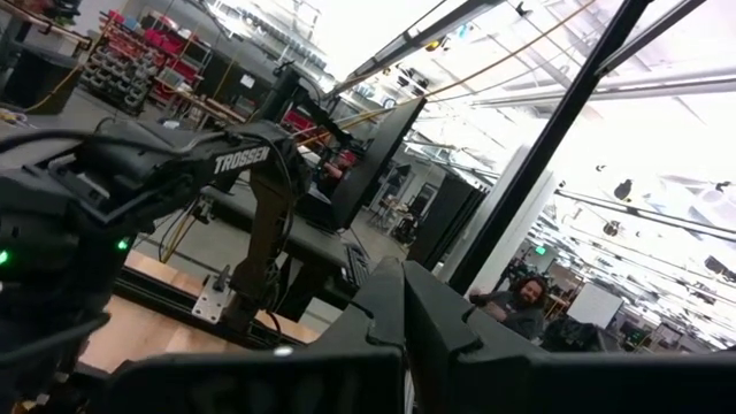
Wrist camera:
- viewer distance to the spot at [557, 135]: 70.7 cm
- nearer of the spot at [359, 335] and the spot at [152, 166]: the spot at [359, 335]
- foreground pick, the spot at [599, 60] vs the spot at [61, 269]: the spot at [61, 269]
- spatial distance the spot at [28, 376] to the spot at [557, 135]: 78.1 cm
